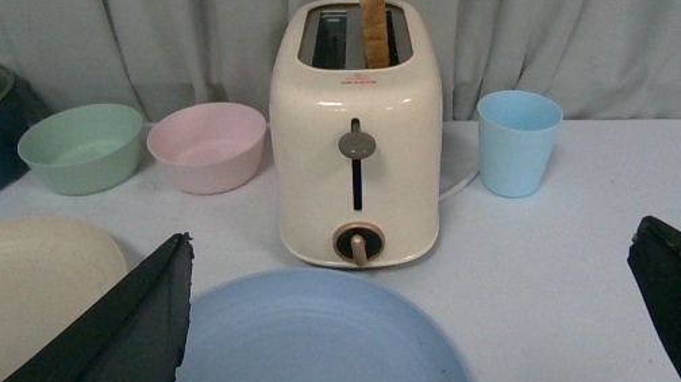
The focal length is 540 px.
1. What's the hand-relative offset to the blue plate at x=314, y=351?
1.2 inches to the left, 9.8 inches down, 6.2 inches forward
